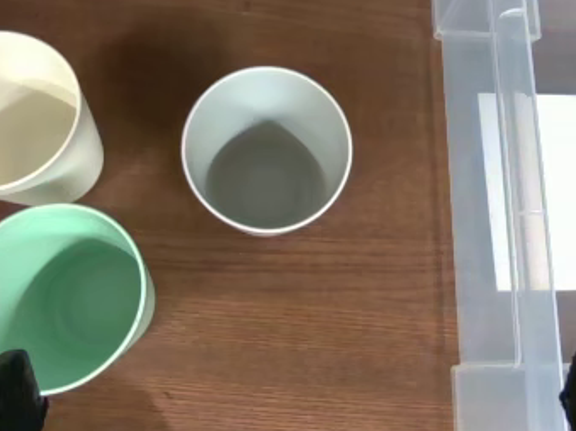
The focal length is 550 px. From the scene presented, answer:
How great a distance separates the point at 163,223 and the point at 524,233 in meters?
0.200

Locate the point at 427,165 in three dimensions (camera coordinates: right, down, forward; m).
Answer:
(0.087, -0.031, 0.338)

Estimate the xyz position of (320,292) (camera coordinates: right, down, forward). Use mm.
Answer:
(19, 44, 320)

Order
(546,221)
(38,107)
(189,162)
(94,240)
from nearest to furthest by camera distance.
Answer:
(546,221) → (189,162) → (94,240) → (38,107)

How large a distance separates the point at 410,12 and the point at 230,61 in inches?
4.90

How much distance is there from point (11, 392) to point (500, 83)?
20.0cm

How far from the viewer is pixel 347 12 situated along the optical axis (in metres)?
0.355

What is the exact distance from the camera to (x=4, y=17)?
344 mm

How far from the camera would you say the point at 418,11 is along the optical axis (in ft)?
1.174

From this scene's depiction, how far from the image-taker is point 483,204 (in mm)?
320

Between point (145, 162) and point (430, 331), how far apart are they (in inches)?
7.64

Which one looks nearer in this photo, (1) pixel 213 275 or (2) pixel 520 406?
(2) pixel 520 406

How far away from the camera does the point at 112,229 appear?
24.7cm

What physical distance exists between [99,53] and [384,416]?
0.900 feet

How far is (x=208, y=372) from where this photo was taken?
310 millimetres

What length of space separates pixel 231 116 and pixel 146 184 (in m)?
0.076

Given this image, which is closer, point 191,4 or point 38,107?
point 38,107

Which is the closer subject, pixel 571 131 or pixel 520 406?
pixel 520 406

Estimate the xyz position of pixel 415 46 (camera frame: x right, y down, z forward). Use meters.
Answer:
(0.084, -0.111, 0.353)

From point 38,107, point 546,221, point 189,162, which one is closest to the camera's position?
point 546,221

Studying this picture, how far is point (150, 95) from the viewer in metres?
0.338

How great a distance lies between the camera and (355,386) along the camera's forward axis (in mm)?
311

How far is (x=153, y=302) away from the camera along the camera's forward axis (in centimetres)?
30.2
